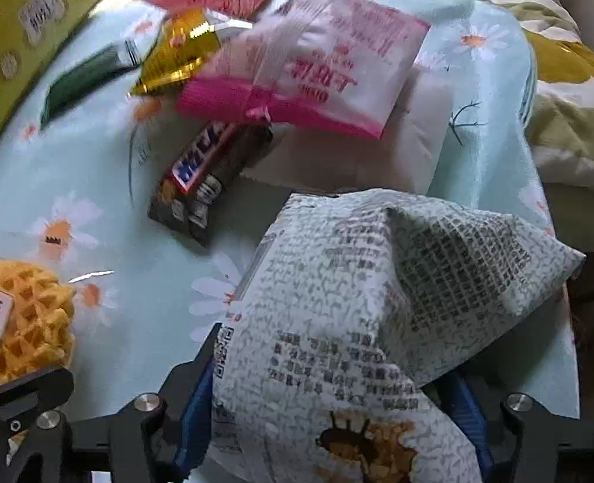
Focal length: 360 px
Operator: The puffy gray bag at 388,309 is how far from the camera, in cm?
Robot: 7.3cm
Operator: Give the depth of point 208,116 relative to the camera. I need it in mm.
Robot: 157mm
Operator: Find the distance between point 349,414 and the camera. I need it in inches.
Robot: 2.6in
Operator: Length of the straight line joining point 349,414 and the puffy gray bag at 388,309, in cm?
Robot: 2.4cm
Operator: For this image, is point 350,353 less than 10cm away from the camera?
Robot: yes
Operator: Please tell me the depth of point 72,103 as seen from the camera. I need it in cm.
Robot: 23.3cm
